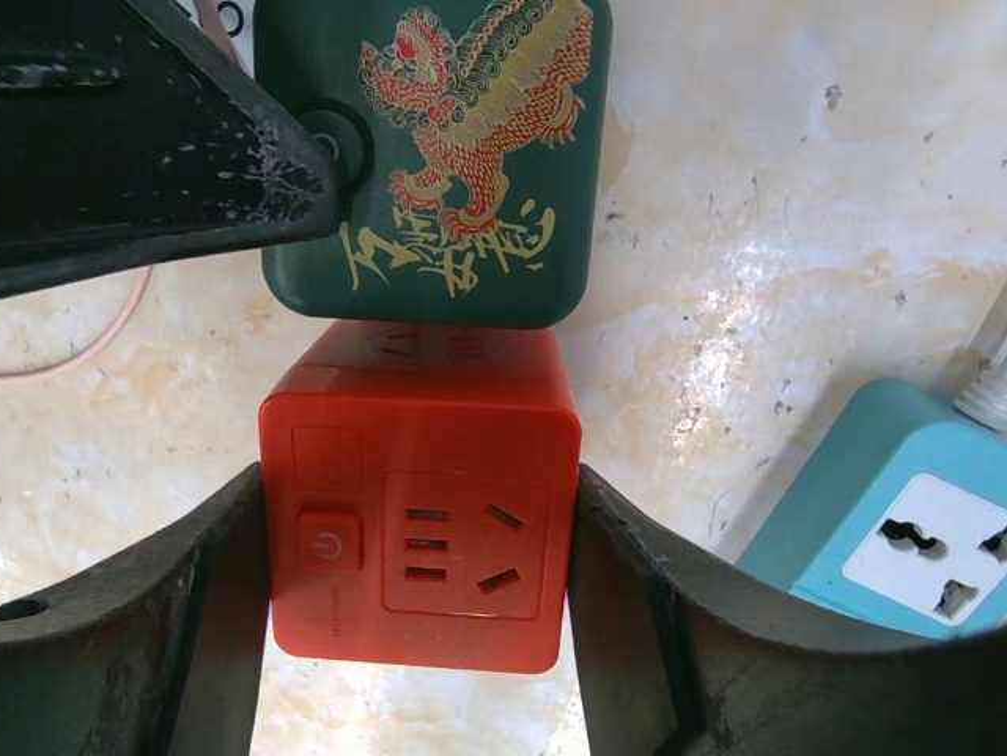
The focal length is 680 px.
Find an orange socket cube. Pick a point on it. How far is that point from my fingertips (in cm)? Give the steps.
Where the fingertips would meet: pixel (424, 476), depth ≈ 14.9 cm
Orange socket cube: pixel (420, 426), depth ≈ 12.1 cm
Ahead = object depth - fingertip depth = 12.1 - 14.9 = -2.8 cm
Right of the fingertips ≈ 0.0 cm
Down from the fingertips ≈ -1.3 cm
Straight-line distance = √(ahead² + right² + down²) = √((-2.8)² + 0.0² + (-1.3)²) = 3.1 cm
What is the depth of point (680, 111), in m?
0.18
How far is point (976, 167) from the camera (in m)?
0.17
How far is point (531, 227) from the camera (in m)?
0.11
